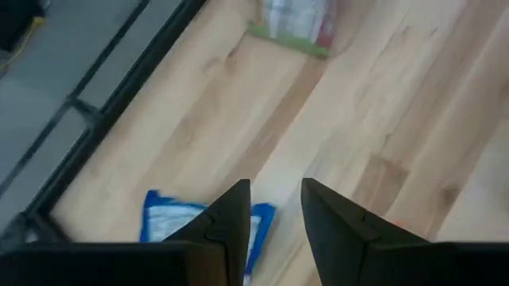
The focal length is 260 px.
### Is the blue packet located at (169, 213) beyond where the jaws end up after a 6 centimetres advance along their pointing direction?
Yes.

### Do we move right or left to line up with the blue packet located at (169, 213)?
Left.

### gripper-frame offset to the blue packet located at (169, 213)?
Left: 10.1 centimetres, then down: 10.1 centimetres, then forward: 12.9 centimetres.

